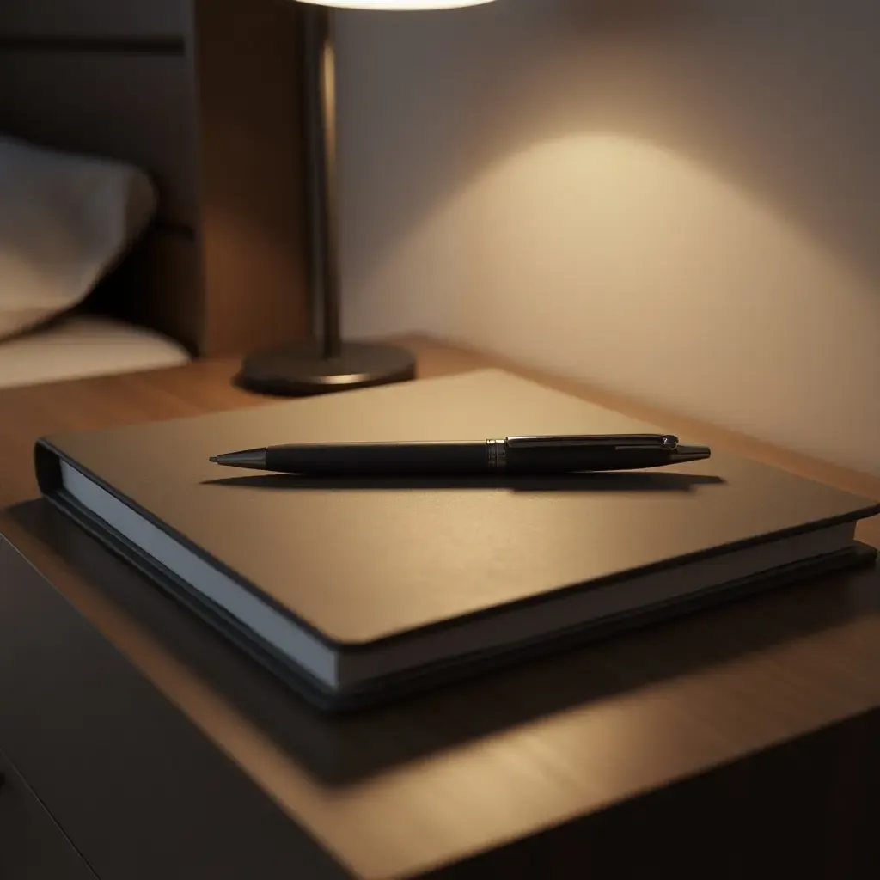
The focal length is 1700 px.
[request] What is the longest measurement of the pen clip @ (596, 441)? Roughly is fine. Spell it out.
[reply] Five centimetres.
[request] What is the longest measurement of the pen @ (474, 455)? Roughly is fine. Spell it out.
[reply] Fourteen centimetres.
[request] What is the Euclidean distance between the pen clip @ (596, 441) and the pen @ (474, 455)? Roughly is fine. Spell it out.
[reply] Three centimetres.
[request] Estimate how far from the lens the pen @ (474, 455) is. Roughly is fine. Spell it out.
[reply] Forty-seven centimetres.
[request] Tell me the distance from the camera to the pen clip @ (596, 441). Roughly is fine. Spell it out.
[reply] Forty-seven centimetres.
